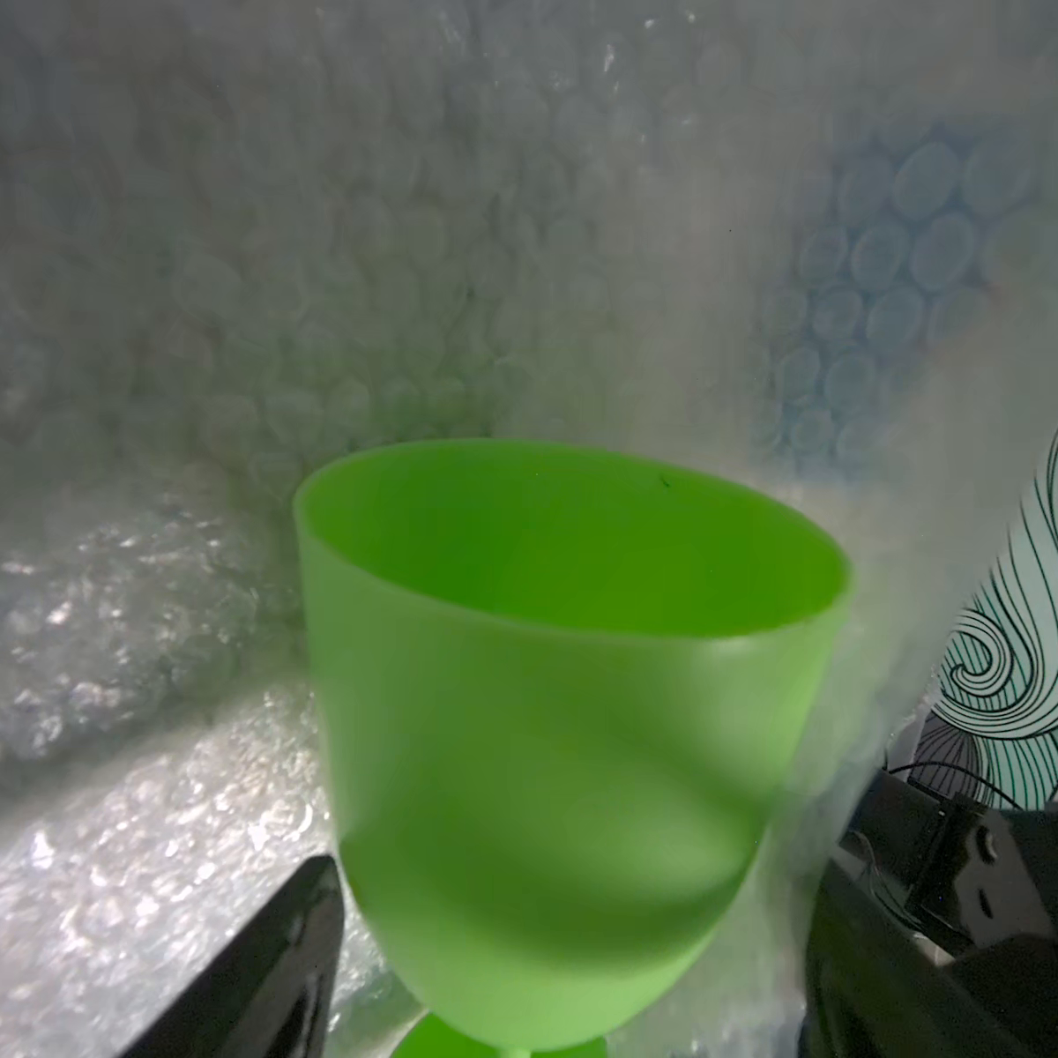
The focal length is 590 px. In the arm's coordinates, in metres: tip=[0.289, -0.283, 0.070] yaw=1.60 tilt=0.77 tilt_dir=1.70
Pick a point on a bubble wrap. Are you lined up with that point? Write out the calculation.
Bubble wrap: pixel (140, 255)
Spot straight below the gripper: (567, 874)
Gap right in the picture ≈ -0.026 m
Gap up in the picture ≈ 0.087 m
Picture right, in the arm's axes = (cos(yaw), sin(yaw)) = (cos(1.60), sin(1.60)) = (-0.029, 1.000)
Picture up, in the arm's axes = (-sin(yaw), cos(yaw)) = (-1.000, -0.029)
Move = gap right × picture right + gap up × picture up = -0.026 × (-0.029, 1.000) + 0.087 × (-1.000, -0.029) = (-0.086, -0.029) m
New position = tip + move = (0.289, -0.283) + (-0.086, -0.029) = (0.203, -0.312) m
Distance to move = √((-0.086)² + (-0.029)²) = 0.091 m
Lined up (within 0.02 m)? 0.091 ≥ 0.02, so no
